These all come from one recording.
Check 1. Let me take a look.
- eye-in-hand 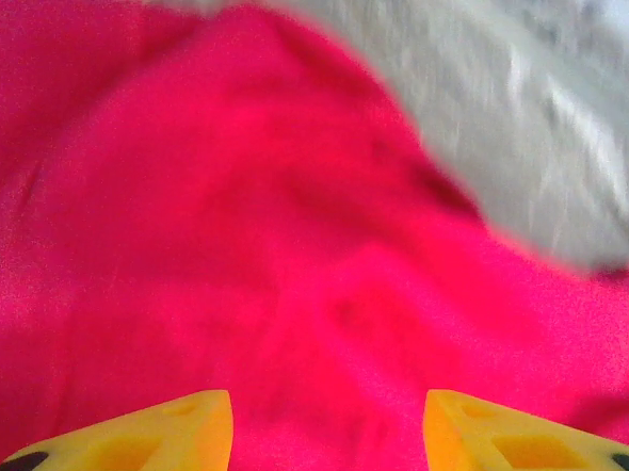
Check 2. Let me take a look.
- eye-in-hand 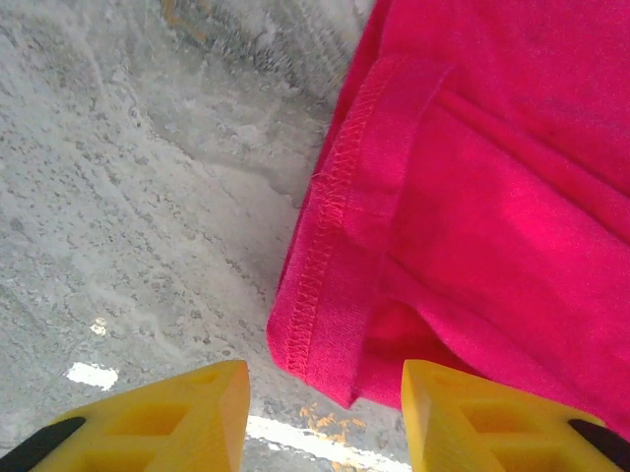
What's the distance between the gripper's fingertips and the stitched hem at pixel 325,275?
approximately 37 mm
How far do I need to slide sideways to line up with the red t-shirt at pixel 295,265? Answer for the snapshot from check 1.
left by 14 mm
